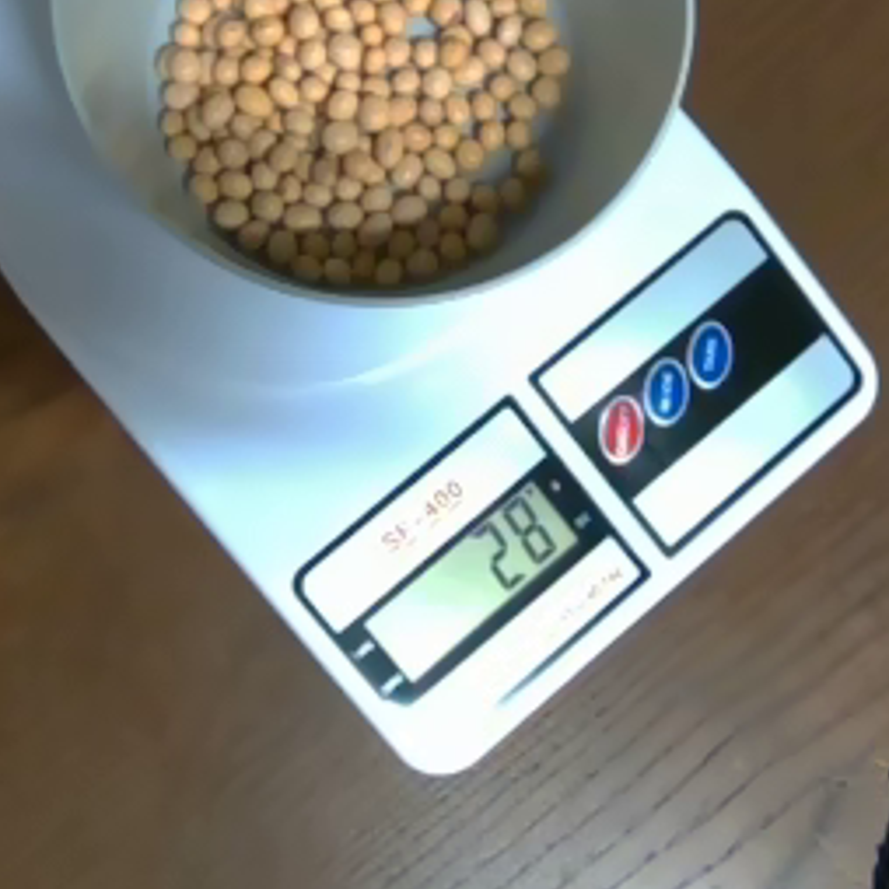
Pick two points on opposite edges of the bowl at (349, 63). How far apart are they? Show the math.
Actual size ≈ 11.6 cm
Edges: (61, 63), (687, 63)
Size in the image = 687 − 61 = 626 px
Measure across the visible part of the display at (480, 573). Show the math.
Actual size ≈ 5.2 cm
Edges: (388, 657), (555, 507)
Size in the image = √((555 − 388)² + (657 − 507)²) = 224 px
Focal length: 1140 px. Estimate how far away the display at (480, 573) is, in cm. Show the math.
Distance from the camera = focal length × actual size ÷ size in the image = 1140 × 5.2 ÷ 224 = 26.5 cm
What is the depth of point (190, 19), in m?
0.24
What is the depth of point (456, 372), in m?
0.26
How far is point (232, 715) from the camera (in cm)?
27.6
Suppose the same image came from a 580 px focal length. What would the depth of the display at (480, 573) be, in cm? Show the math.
Distance from the camera = focal length × actual size ÷ size in the image = 580 × 5.2 ÷ 224 = 13.5 cm
